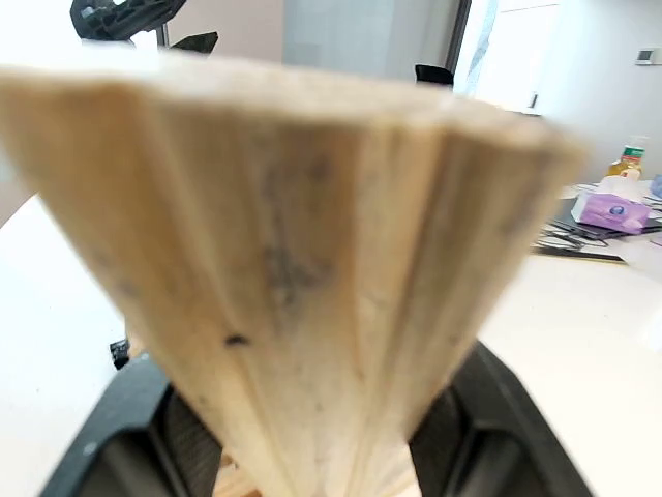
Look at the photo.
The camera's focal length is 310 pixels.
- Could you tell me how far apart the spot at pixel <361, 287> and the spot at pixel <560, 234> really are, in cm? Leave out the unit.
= 83.2
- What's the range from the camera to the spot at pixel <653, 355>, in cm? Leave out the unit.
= 36.9
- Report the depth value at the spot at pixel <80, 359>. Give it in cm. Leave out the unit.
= 30.4
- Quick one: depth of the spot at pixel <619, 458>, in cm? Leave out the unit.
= 25.4
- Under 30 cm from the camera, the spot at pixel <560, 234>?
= No
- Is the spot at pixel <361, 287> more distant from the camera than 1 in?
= Yes
